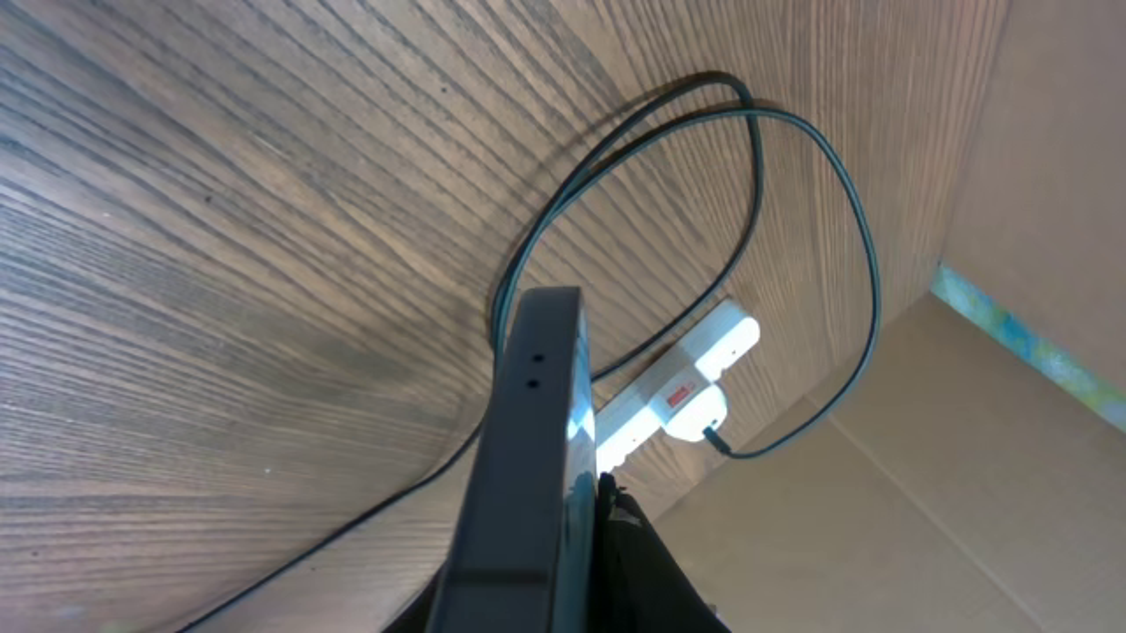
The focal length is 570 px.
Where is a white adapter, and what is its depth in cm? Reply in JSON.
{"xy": [674, 398], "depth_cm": 42.0}
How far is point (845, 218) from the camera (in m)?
0.466
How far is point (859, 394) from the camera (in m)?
0.749
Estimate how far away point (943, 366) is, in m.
0.719
